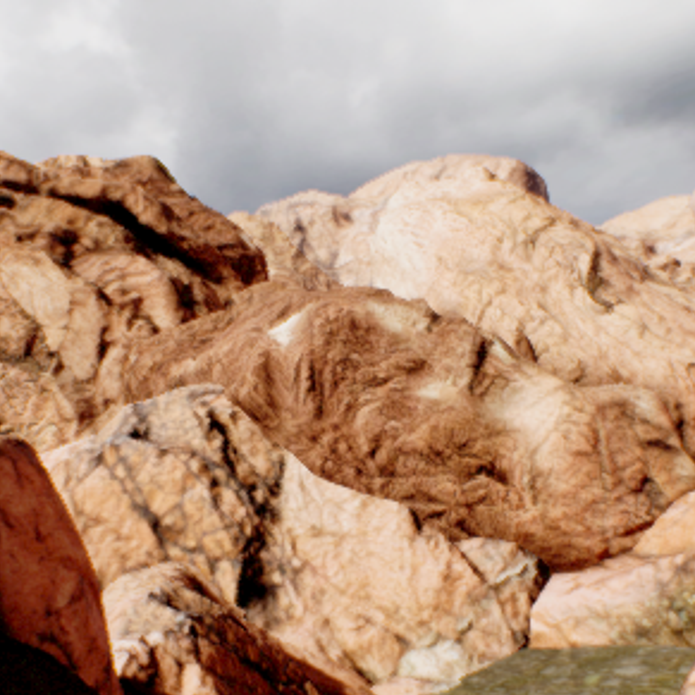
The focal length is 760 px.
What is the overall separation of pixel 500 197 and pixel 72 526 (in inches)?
1320

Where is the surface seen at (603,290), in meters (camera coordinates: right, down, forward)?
(12.01, -2.52, 36.57)

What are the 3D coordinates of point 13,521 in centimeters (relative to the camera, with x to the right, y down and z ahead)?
(-438, 230, 978)

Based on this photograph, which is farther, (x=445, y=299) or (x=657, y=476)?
(x=445, y=299)

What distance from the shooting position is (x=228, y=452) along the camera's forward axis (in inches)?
1155

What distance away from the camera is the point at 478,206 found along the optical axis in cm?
4089

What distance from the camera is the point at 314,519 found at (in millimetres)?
28774

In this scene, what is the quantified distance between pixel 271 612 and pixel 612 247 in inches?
1022

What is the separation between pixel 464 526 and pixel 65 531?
66.8 feet

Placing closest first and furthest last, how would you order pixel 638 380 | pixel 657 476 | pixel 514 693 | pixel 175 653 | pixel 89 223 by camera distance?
pixel 175 653 < pixel 514 693 < pixel 657 476 < pixel 638 380 < pixel 89 223

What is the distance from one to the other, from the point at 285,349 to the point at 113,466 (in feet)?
26.4

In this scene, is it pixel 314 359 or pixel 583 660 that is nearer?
pixel 583 660

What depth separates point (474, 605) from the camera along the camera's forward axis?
85.2 ft

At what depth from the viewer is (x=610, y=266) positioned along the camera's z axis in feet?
123

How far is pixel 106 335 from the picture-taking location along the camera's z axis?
1570 inches

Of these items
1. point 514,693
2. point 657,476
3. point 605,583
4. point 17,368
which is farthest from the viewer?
point 17,368

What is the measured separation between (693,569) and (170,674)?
16.0 meters

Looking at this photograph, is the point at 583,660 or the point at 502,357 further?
the point at 502,357

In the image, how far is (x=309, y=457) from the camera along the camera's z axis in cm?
2997

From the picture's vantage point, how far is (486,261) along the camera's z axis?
126 ft

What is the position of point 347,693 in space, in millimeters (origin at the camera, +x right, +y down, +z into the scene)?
(-1, 10355, 21692)

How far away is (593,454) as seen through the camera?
28657mm

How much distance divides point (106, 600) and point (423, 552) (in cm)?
1121
